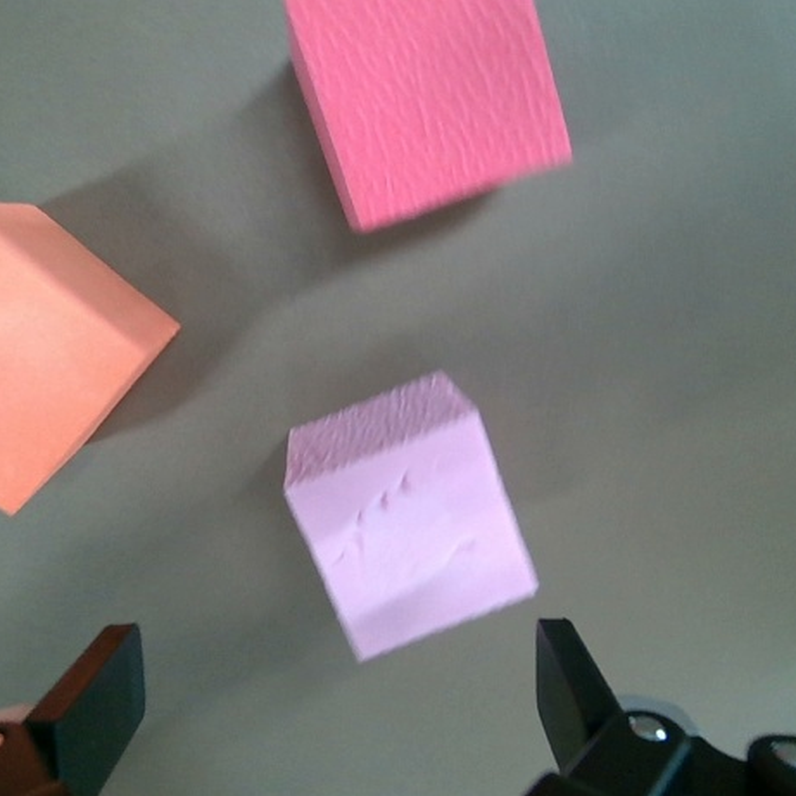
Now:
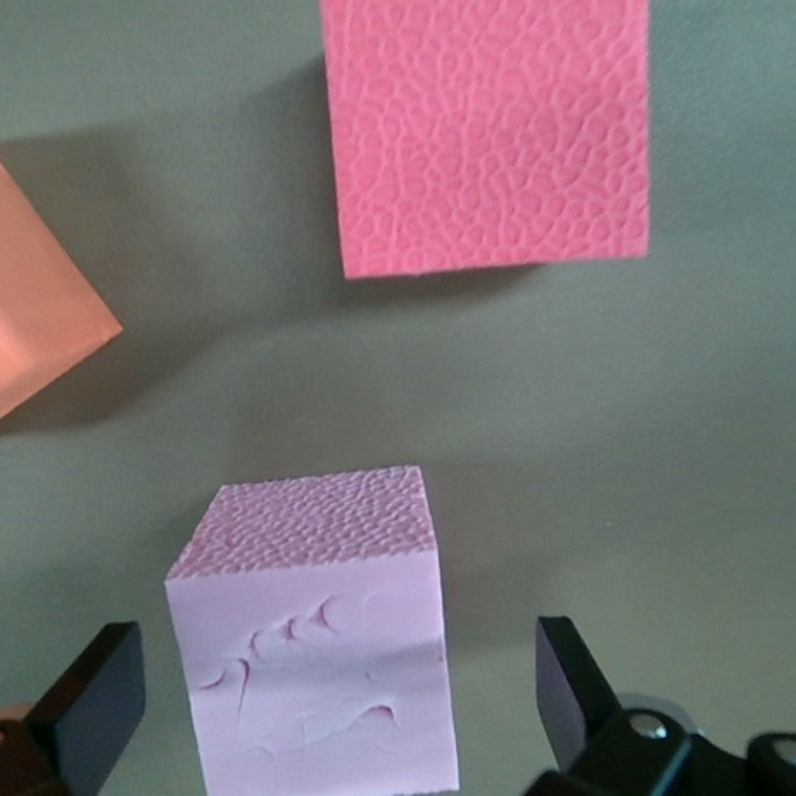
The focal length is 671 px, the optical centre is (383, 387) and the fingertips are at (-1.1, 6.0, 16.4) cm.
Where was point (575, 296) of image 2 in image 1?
[528, 205]
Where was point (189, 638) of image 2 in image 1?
[314, 529]
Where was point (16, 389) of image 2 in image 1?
[129, 381]
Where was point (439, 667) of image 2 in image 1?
[502, 502]
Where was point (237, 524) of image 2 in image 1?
[318, 445]
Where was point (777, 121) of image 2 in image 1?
[649, 29]
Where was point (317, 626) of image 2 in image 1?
[403, 495]
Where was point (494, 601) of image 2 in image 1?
[526, 468]
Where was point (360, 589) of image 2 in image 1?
[428, 457]
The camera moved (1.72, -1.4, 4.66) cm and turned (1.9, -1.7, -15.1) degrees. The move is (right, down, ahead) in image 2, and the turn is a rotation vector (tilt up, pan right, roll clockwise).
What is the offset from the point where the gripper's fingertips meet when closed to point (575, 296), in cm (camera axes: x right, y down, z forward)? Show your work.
Same point in image 1: (528, 205)
Lens distortion: small
With the camera's turn undone = (528, 205) rotated by (-1.9, 1.7, 15.1) degrees = (587, 274)
Disparity in y = 274 - 296 = -22 px
Pixels from centre = 274 - 387 = -113 px
Depth = (focal length · move down - pixels from centre · move ahead) / disparity = (671 · (-1.4) - (-113) · 4.66) / (-22) = (-939.4 - (-526.58)) / (-22) = -412.82 / (-22) = 18.8 cm
Right of the camera = (x - centre x) · depth / focal length = (575 - 383) · 18.8 / 671 = 5.4 cm
Down from the camera = (y - centre y) · depth / focal length = (296 - 387) · 18.8 / 671 = -2.5 cm
Offset = (right, down, depth) - fingertips = (5.4, -2.5, 18.8) - (-1.1, 6.0, 16.4) = (6.5, -8.5, 2.4) cm
Would closing now pinch that exact spot? no
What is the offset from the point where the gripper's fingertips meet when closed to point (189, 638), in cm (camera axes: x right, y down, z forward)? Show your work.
Same point in image 1: (314, 529)
Lens distortion: small
With the camera's turn undone = (314, 529) rotated by (-1.9, 1.7, 15.1) degrees = (296, 531)
Disparity in x = 296 - 189 = 107 px
Pixels from centre = 296 - 383 = -87 px
Depth = (focal length · move right - pixels from centre · move ahead) / disparity = (671 · 1.72 - (-87) · 4.66) / 107 = (1154.12 - (-405.42)) / 107 = 1559.54 / 107 = 14.6 cm
Right of the camera = (x - centre x) · depth / focal length = (189 - 383) · 14.6 / 671 = -4.2 cm
Down from the camera = (y - centre y) · depth / focal length = (638 - 387) · 14.6 / 671 = 5.5 cm
Offset = (right, down, depth) - fingertips = (-4.2, 5.5, 14.6) - (-1.1, 6.0, 16.4) = (-3.1, -0.5, -1.8) cm
Would closing now pinch that exact spot? maybe
